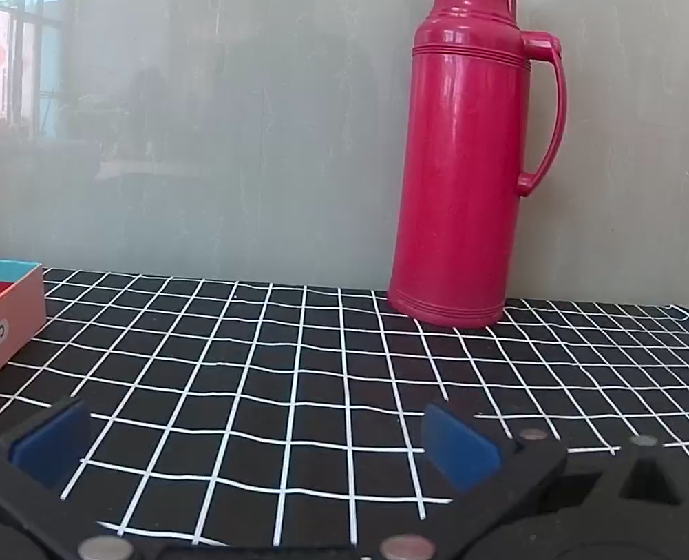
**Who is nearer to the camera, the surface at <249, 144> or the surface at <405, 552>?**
The surface at <405, 552>

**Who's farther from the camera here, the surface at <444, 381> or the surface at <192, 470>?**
The surface at <444, 381>

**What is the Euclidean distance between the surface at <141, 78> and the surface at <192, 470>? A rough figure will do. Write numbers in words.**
Forty-seven centimetres

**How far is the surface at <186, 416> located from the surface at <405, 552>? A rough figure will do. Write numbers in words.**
Twenty-nine centimetres

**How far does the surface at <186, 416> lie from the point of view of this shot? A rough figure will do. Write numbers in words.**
Thirty-two centimetres

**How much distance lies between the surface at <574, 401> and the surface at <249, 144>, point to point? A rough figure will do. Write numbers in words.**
Forty-four centimetres

